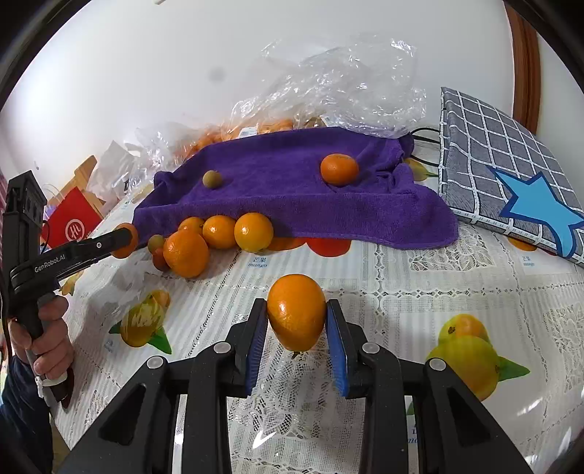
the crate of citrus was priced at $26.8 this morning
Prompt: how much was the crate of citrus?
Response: $26.8

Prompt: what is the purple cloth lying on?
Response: the table with the fruit-print cover

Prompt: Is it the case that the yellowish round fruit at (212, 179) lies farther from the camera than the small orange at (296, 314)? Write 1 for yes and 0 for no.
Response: 1

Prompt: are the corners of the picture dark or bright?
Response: dark, the corners are blacked out

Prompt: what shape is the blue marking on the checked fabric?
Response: a star

